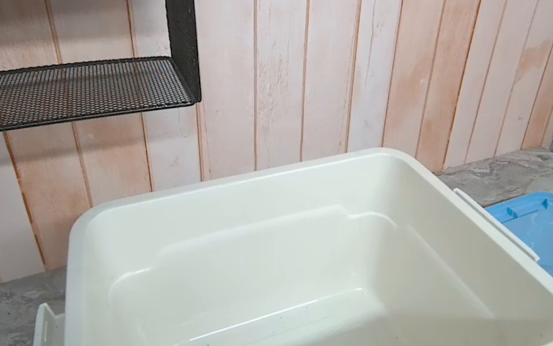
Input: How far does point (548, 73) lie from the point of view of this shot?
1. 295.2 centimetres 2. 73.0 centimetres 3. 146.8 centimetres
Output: 2
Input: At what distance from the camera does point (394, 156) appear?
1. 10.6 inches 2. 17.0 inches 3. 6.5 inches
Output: 2
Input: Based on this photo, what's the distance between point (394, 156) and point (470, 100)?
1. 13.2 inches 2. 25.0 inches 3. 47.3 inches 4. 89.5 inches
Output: 1
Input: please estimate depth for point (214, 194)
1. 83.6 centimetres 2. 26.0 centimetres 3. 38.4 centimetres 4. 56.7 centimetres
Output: 3
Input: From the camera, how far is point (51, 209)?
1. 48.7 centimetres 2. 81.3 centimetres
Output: 1
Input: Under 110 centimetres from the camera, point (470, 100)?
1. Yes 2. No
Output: 1
